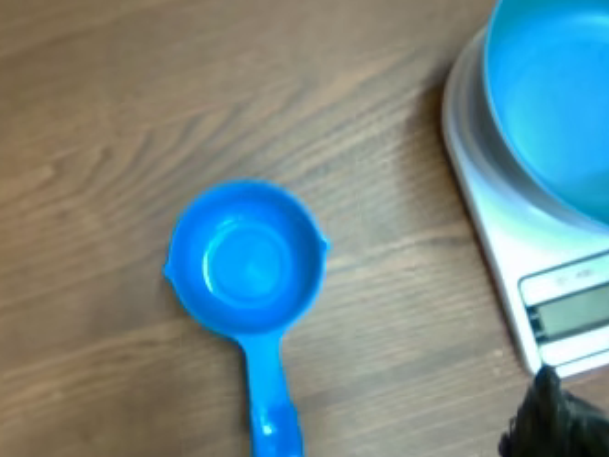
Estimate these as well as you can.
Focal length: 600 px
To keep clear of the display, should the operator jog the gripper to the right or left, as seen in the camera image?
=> left
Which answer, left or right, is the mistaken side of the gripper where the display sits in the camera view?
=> left
